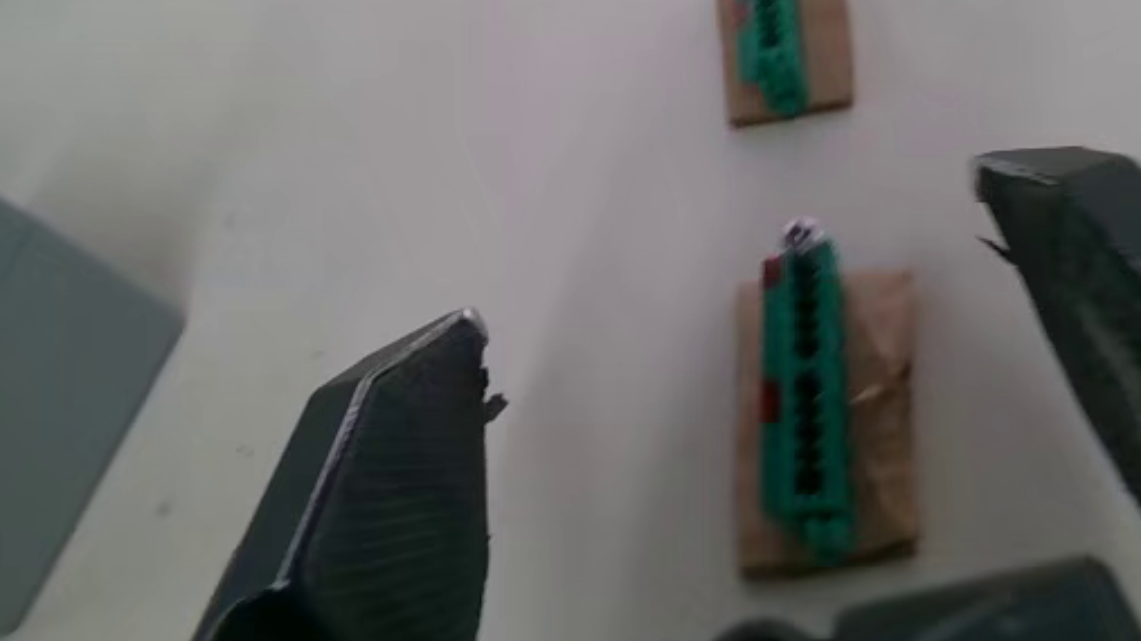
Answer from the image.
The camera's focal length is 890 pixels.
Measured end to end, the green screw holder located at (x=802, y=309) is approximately 45 millimeters.
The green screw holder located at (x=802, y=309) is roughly 11 millimeters across.
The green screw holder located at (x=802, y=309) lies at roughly 124 millimeters from the camera.
